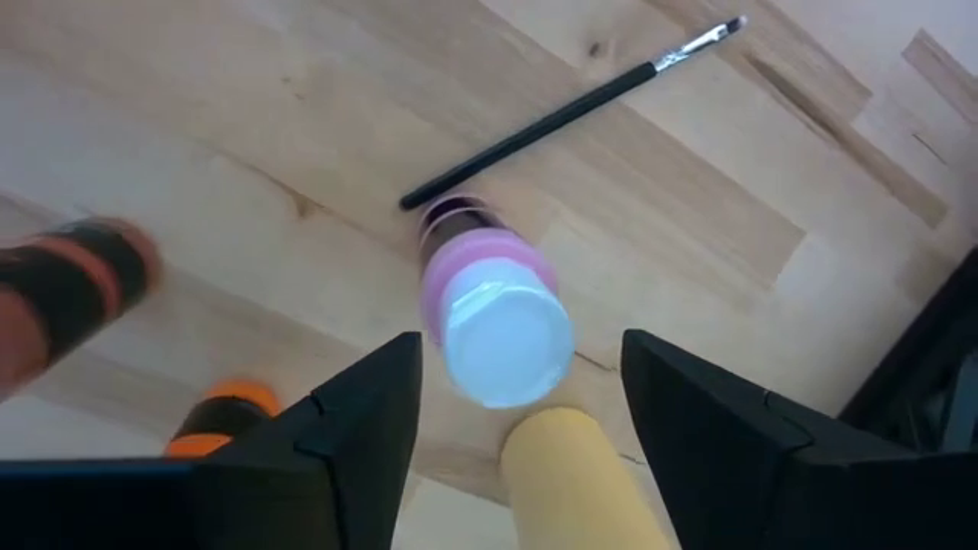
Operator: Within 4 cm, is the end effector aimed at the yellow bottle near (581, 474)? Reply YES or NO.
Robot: NO.
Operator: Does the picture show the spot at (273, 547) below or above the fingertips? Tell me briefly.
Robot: In the picture, the spot at (273, 547) is below the fingertips.
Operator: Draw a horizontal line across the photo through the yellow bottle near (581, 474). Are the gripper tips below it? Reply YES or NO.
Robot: NO.
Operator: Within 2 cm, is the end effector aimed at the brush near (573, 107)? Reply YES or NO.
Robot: NO.
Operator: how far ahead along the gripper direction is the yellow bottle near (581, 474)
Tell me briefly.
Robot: 5.2 cm in the pointing direction.
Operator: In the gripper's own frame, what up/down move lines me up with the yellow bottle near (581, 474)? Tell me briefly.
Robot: Move 8.1 cm down.
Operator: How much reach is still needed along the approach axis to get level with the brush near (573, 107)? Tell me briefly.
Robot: About 9.6 cm, forward only.
